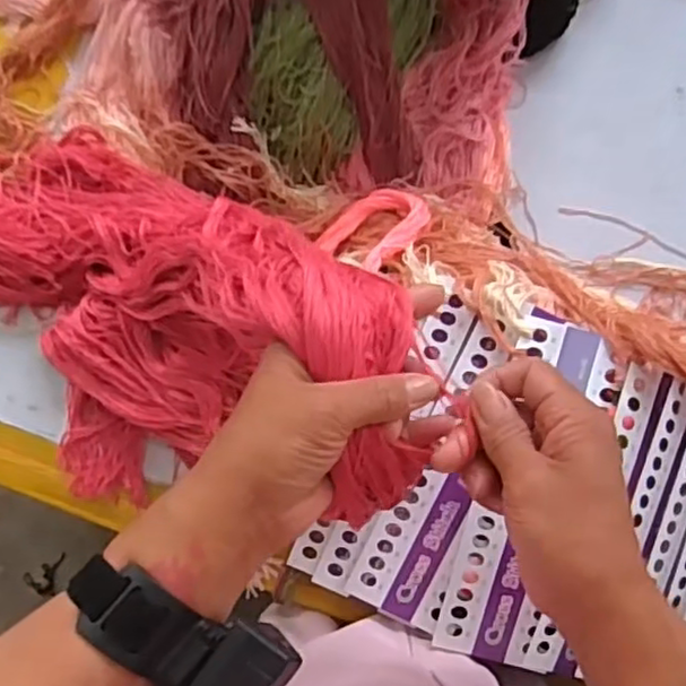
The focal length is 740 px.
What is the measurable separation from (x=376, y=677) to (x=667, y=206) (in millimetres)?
480

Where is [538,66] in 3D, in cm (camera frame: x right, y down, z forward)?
(16.7, -21.9, 66.4)

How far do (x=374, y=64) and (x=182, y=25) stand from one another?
13.6cm

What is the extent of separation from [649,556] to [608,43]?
1.428 feet

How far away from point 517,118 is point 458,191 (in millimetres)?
106

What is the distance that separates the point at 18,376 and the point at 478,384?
1.394 ft

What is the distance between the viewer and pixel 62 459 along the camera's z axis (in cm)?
61.8

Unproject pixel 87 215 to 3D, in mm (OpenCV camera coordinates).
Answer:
(-183, -83, 590)

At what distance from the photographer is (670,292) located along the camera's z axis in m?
0.624

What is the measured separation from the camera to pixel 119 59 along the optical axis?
64.3cm

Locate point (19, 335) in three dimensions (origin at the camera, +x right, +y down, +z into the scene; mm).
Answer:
(-258, 4, 639)

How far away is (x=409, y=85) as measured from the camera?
61.4cm

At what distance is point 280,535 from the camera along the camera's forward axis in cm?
34.3

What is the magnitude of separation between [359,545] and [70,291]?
300 mm

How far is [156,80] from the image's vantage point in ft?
2.063

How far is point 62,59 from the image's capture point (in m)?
0.675

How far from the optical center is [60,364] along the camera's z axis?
612 mm

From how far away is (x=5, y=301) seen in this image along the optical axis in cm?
63.6
